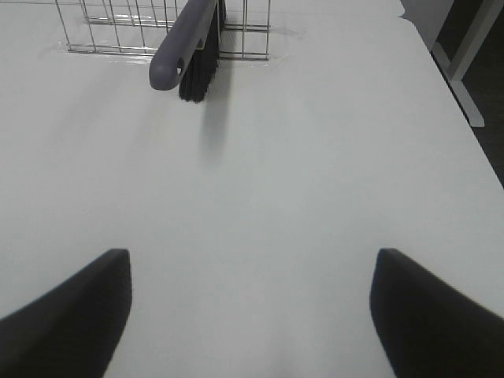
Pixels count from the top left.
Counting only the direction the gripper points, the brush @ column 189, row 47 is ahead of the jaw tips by 12.1 inches.
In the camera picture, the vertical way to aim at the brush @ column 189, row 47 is up.
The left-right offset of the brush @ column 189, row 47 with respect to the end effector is 2.2 inches to the left.
